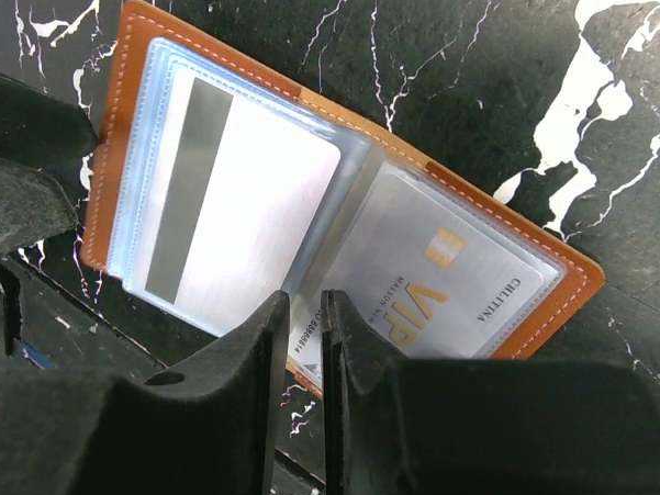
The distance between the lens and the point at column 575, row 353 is 5 inches.
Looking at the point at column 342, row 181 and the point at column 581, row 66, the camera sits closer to the point at column 581, row 66.
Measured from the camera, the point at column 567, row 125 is 4 inches away.
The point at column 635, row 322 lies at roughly 5 inches from the camera.
